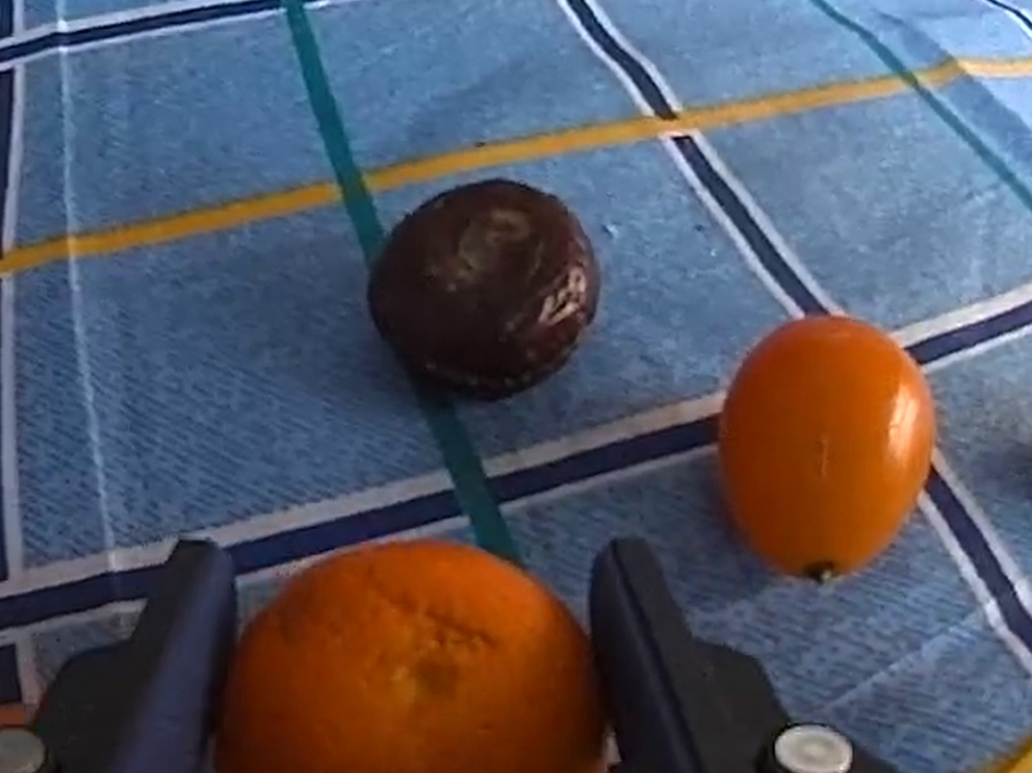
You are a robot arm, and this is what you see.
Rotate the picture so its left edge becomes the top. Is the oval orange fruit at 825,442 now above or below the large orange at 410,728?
below

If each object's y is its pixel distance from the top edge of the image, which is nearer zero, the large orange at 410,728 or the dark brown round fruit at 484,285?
the dark brown round fruit

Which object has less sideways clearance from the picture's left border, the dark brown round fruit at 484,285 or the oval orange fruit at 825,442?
the dark brown round fruit

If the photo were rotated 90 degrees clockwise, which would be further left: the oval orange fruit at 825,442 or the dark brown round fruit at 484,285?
the oval orange fruit

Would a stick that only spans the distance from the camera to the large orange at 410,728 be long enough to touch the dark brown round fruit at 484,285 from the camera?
no

